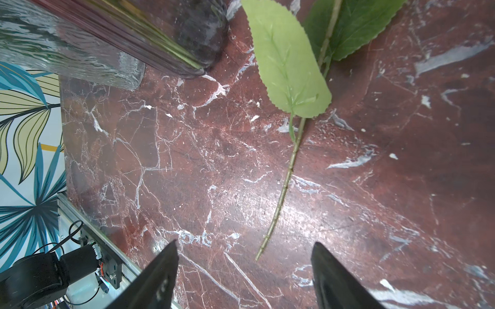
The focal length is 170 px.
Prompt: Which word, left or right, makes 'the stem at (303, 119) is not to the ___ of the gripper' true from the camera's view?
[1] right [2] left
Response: [2]

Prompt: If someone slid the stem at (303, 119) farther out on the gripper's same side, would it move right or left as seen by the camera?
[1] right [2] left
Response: [1]

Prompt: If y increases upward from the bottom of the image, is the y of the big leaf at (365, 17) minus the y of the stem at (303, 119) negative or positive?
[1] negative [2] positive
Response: [2]

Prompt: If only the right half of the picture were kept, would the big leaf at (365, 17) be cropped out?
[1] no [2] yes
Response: [1]

